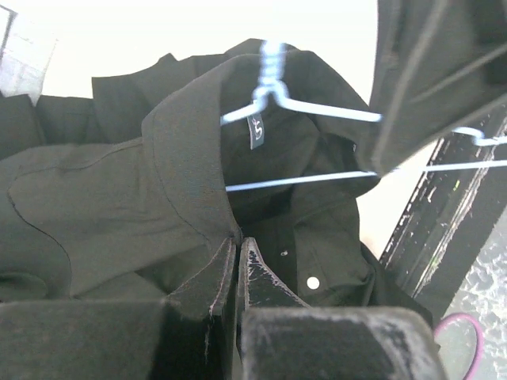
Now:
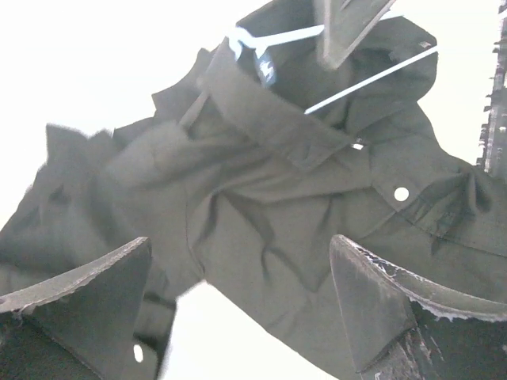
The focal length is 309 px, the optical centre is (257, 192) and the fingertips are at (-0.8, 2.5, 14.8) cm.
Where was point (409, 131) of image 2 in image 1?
[340, 226]
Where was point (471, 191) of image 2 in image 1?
[367, 293]
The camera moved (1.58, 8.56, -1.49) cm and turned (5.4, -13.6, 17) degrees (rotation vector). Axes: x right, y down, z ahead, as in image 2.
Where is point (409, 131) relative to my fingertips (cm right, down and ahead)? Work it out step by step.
Same point in image 1: (340, 226)
Lens distortion: small
With the camera's turn undone = (340, 226) rotated by (-5.4, 13.6, -17) degrees = (438, 220)
Parallax in y = 220 - 131 = 89 px
Pixels from centre = 220 - 192 = 28 px
Depth = (focal length * move down - pixels from centre * move ahead) / parallax = (309 * 8.56 - 28 * (-1.49)) / 89 = (2645.04 - (-41.72)) / 89 = 2686.76 / 89 = 30.2 cm
Right of the camera: about 15.1 cm
Down from the camera: about -6.0 cm
Offset = (right, down, depth) - fingertips = (15.1, -6.0, 30.2) - (-0.8, 2.5, 14.8) = (15.9, -8.5, 15.4) cm
Is that point where the fingertips would close? no
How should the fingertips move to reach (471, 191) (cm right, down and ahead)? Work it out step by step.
Same point in image 1: (367, 293)
Lens distortion: small
With the camera's turn undone = (367, 293) rotated by (-5.4, 13.6, -17) degrees = (500, 287)
Parallax in y = 287 - 191 = 96 px
Pixels from centre = 287 - 192 = 95 px
Depth = (focal length * move down - pixels from centre * move ahead) / parallax = (309 * 8.56 - 95 * (-1.49)) / 96 = (2645.04 - (-141.55)) / 96 = 2786.59 / 96 = 29.0 cm
Right of the camera: about 20.4 cm
Down from the camera: about -0.1 cm
Offset = (right, down, depth) - fingertips = (20.4, -0.1, 29.0) - (-0.8, 2.5, 14.8) = (21.2, -2.6, 14.2) cm
Is that point where the fingertips would close? no
